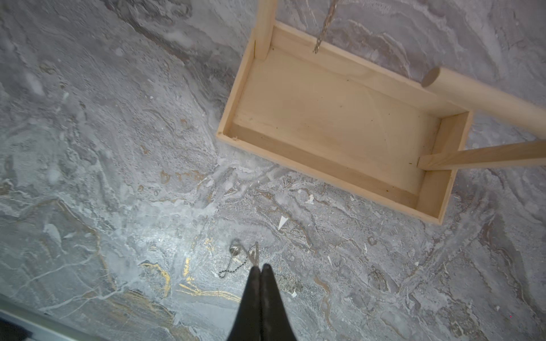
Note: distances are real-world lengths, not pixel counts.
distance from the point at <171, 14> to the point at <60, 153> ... 0.23 m
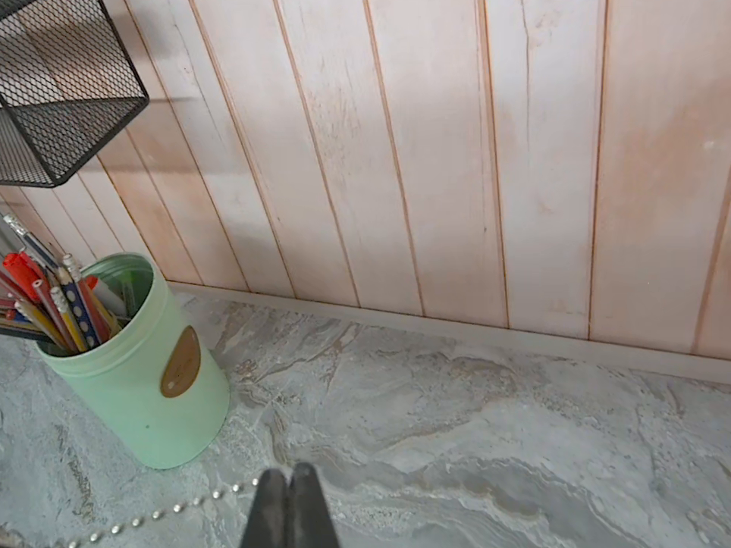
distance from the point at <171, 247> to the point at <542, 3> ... 0.48 m
